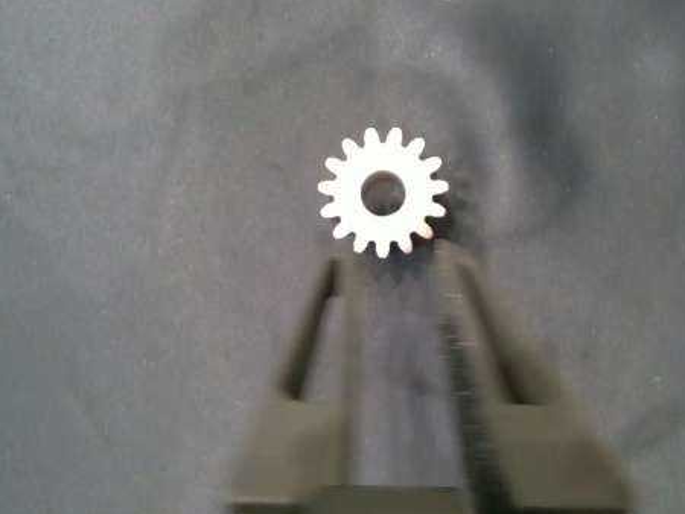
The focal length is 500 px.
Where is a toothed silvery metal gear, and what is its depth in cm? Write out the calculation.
Pixel: (381, 161)
Opposite edges: (346, 156), (428, 237)
Size in pixels = sqrt((428 - 346)**2 + (237 - 156)**2) = 115 px
Physical size ~ 4.0 cm
Distance from the camera = focal length * physical size / size in pixels = 500 * 4.0 / 115 = 17.4 cm
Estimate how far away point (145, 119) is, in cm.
18.9
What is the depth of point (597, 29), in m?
0.17
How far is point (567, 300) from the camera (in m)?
0.18
